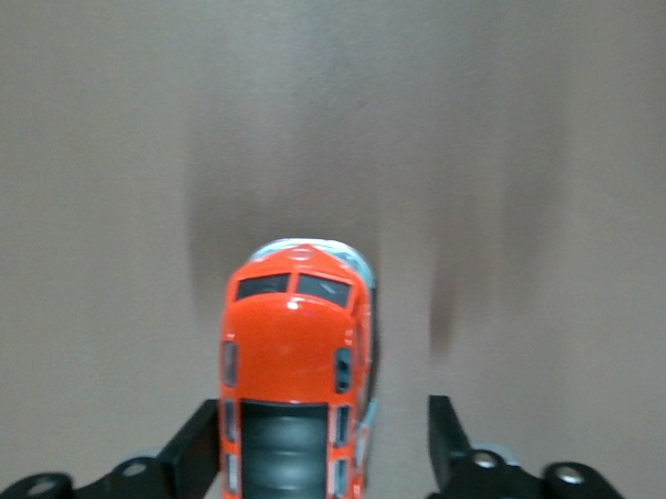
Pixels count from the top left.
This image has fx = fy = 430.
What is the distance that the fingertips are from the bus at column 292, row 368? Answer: 44 mm
